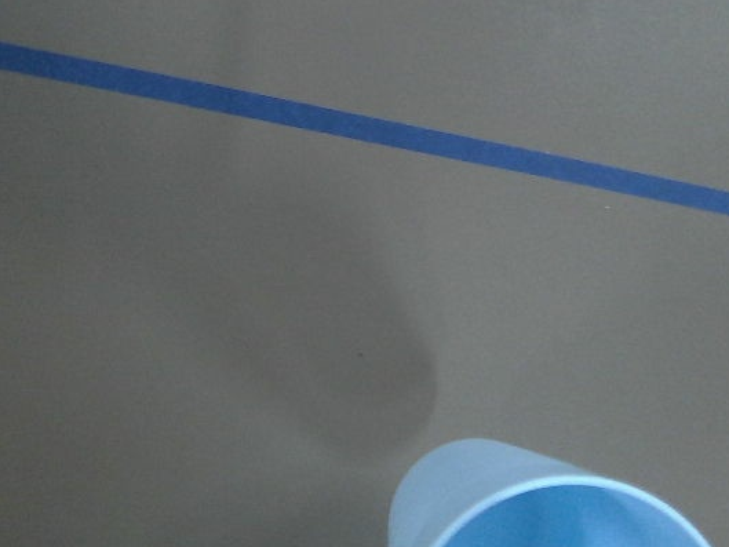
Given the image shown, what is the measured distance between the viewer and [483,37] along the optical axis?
0.26 metres

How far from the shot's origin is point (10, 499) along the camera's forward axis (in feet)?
0.81

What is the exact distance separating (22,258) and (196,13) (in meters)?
0.12

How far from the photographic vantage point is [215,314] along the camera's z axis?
0.837ft

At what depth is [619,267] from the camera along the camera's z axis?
0.28 m

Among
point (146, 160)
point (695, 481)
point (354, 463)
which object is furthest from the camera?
point (695, 481)

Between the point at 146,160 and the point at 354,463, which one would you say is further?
the point at 354,463

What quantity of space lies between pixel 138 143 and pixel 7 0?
0.07 metres

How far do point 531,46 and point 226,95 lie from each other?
12.6cm

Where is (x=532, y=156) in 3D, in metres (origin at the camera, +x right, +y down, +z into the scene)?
(0.070, -0.049, 0.269)

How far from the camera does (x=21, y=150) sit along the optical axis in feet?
0.79

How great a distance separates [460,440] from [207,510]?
0.11 m

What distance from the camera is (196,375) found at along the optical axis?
0.26 meters

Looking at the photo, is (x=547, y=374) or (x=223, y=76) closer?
(x=223, y=76)

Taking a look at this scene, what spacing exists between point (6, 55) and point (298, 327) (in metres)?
0.15

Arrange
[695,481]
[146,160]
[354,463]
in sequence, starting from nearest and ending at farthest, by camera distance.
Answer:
[146,160], [354,463], [695,481]

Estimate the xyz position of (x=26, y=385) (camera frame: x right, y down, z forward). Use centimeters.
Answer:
(-13.2, 4.4, 24.7)

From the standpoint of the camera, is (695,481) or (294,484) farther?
(695,481)

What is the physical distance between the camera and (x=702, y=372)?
287 mm

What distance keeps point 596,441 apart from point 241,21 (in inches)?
9.05

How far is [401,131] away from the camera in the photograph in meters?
0.26

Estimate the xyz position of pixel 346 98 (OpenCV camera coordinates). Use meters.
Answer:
(-0.007, -0.070, 0.256)

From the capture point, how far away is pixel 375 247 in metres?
0.26
